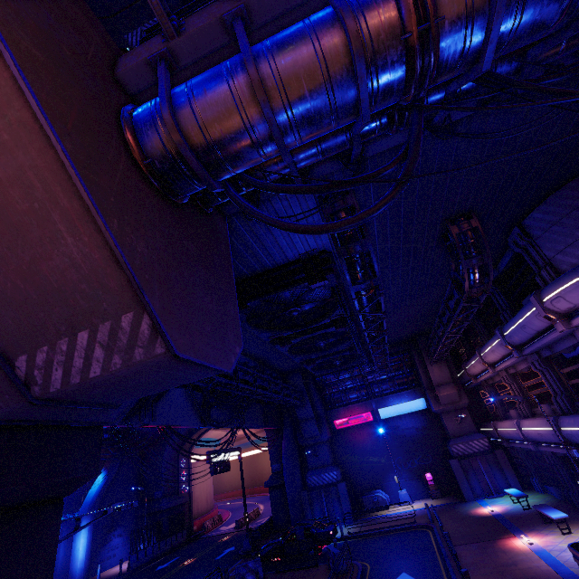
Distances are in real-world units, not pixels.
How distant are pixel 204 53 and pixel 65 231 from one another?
4064 millimetres

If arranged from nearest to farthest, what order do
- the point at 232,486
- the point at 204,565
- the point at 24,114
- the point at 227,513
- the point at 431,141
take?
the point at 24,114 < the point at 431,141 < the point at 204,565 < the point at 227,513 < the point at 232,486

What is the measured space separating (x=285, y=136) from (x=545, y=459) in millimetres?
25710

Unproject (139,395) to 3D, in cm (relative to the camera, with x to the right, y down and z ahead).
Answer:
(-312, 221, 603)

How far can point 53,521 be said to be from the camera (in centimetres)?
642

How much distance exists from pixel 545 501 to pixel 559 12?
2536 centimetres

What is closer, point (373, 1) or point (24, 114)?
point (24, 114)

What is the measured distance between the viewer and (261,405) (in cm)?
2709

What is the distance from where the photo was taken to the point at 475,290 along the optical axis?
12391 millimetres

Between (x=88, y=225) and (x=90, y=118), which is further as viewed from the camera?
(x=90, y=118)

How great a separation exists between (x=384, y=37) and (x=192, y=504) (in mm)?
45193

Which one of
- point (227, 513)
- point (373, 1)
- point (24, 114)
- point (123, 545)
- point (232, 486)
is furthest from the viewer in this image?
point (232, 486)

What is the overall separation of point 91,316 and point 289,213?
22.6 ft

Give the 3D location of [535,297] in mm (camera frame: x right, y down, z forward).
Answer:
(10062, 315, 11859)

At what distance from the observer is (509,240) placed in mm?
13703

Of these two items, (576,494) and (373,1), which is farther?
(576,494)

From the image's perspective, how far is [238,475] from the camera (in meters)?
68.8

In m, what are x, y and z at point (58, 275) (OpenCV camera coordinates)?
(-3.35, -0.20, 4.19)

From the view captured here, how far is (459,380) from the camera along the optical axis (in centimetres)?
2580

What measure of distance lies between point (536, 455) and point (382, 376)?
40.6ft

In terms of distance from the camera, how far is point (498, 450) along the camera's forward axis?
22.5m

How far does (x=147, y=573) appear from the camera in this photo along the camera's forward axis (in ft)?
78.2

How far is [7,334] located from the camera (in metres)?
4.59
